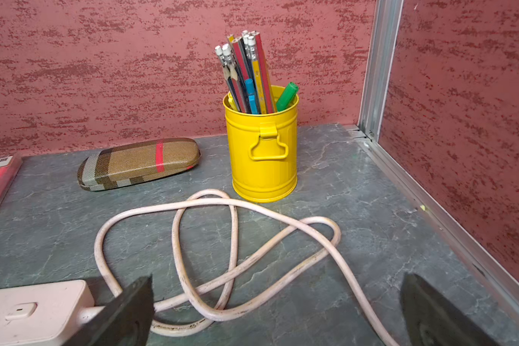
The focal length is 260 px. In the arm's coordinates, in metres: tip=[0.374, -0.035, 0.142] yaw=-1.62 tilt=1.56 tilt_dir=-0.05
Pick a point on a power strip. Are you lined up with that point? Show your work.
Power strip: at (0, 327)
Where the gripper would land if it went straight down: below the image
Gap right in the image ≈ -0.205 m
Gap up in the image ≈ 0.045 m
Image right, in the arm's axes = (cos(yaw), sin(yaw)) = (cos(-1.62), sin(-1.62)) = (-0.049, -0.999)
Image up, in the arm's axes = (-sin(yaw), cos(yaw)) = (0.999, -0.049)
Move = gap right * image right + gap up * image up = -0.205 * (-0.049, -0.999) + 0.045 * (0.999, -0.049) = (0.055, 0.203) m
New position = tip + move = (0.374, -0.035) + (0.055, 0.203) = (0.429, 0.168) m
Distance to move = sqrt(0.055^2 + 0.203^2) = 0.210 m
Lined up (within 0.02 m)? 0.210 >= 0.02, so no
